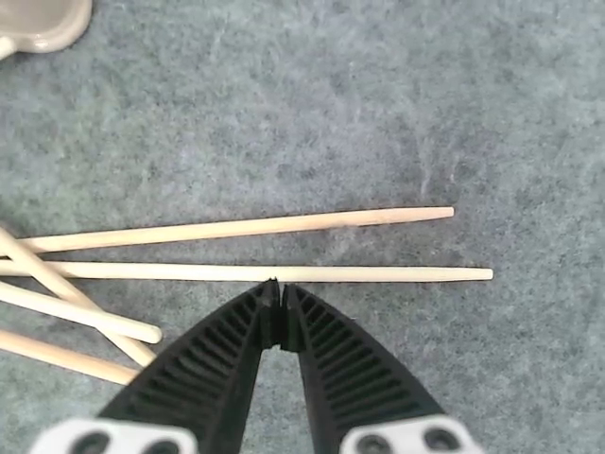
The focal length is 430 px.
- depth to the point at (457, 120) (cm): 16.8
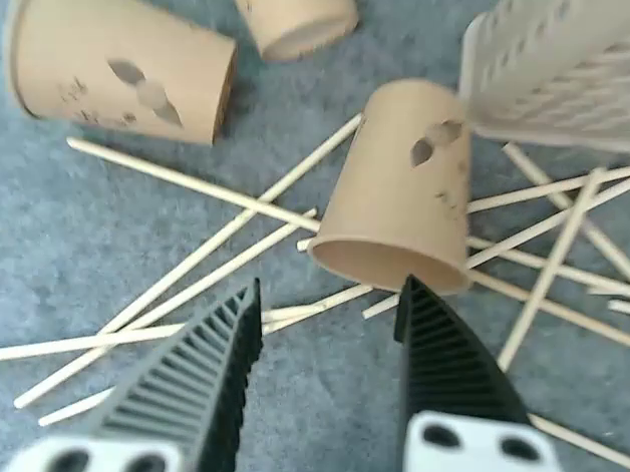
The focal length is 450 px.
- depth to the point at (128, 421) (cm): 8.3
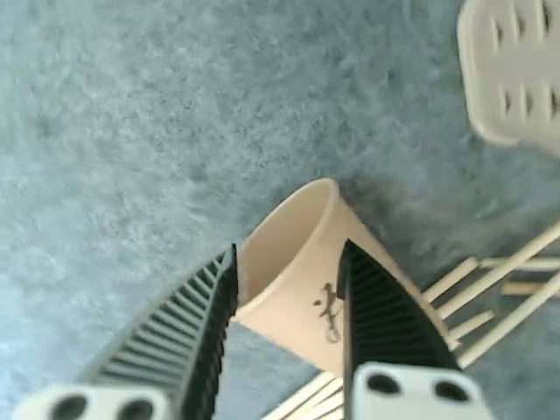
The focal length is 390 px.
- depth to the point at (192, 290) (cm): 10.8
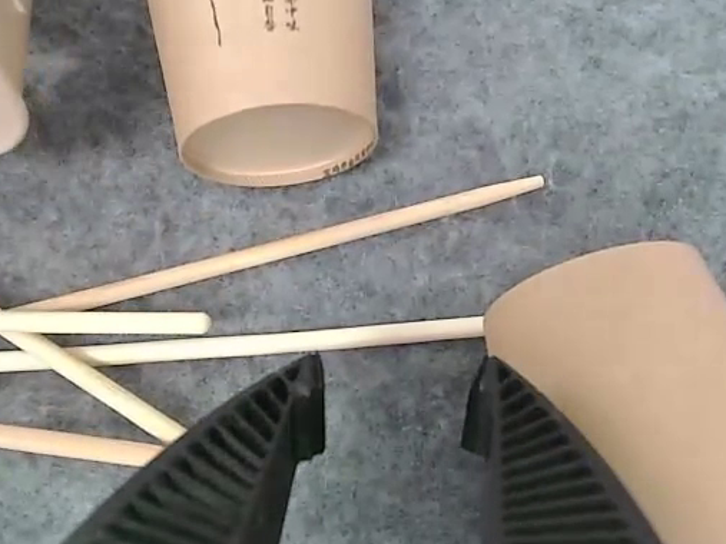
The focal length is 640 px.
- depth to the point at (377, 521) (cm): 16.1
